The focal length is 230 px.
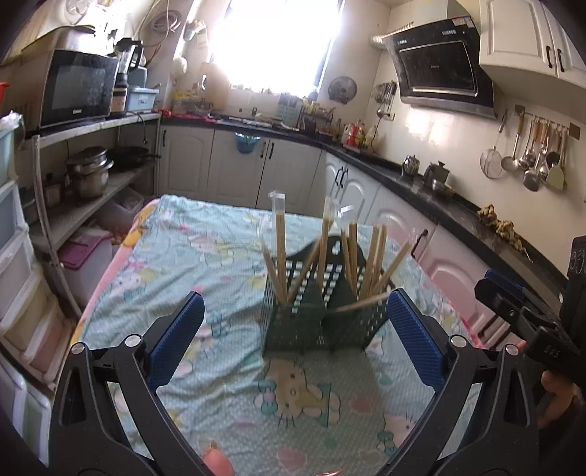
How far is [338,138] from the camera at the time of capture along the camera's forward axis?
202.3 centimetres

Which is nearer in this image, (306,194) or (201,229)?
(201,229)

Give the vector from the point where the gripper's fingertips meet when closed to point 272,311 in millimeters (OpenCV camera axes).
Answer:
(-22, 52, 110)

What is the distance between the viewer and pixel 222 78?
1.637 metres

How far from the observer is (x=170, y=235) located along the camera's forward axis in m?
0.455

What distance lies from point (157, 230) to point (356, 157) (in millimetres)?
1115

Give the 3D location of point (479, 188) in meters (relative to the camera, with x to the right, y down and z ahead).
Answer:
(1.014, -0.243, 0.892)

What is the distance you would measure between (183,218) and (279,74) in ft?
6.492

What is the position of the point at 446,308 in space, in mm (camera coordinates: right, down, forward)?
(381, 186, 442)

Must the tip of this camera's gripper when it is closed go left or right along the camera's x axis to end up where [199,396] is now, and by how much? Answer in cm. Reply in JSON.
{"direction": "left", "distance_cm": 11.0}

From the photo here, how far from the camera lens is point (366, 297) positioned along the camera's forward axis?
0.318 meters

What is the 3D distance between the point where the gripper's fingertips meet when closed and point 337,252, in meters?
0.185

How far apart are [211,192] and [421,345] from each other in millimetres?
1766

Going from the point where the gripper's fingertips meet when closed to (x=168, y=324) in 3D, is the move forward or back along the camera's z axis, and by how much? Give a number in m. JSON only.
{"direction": "back", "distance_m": 0.056}

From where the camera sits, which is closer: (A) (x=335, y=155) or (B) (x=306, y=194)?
(A) (x=335, y=155)

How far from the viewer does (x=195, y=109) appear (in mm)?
1565

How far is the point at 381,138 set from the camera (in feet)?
5.906

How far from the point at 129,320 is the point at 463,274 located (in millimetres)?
789

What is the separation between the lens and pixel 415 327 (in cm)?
7.9

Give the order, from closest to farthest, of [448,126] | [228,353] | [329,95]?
[228,353], [448,126], [329,95]

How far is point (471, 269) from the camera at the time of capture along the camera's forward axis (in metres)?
0.492

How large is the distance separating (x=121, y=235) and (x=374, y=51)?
276.5 cm

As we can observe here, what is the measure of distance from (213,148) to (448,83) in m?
1.655

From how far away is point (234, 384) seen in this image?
228mm

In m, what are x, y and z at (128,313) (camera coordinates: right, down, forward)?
(-0.246, 0.121, 0.258)

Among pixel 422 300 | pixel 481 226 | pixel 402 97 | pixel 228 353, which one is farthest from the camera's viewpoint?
pixel 402 97

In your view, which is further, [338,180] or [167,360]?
[338,180]
